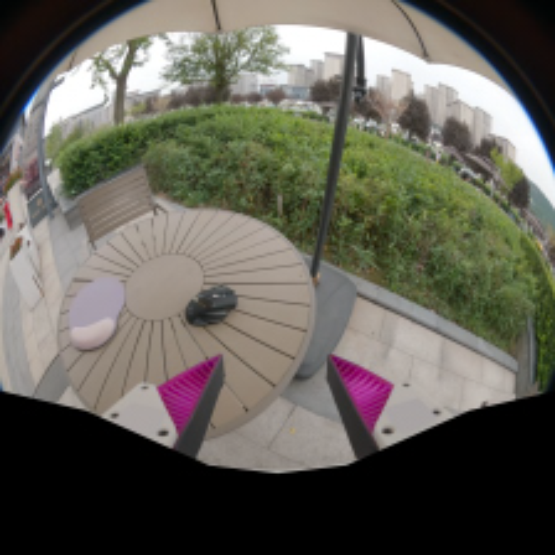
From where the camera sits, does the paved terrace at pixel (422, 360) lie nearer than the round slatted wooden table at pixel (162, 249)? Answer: No
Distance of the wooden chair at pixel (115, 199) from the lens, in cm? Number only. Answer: 94.6
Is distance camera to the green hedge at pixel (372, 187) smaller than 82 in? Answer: Yes
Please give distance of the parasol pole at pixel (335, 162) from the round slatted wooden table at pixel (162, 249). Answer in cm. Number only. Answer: 77.5
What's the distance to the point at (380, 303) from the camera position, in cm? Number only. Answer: 158.8
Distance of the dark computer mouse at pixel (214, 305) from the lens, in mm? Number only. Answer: 460
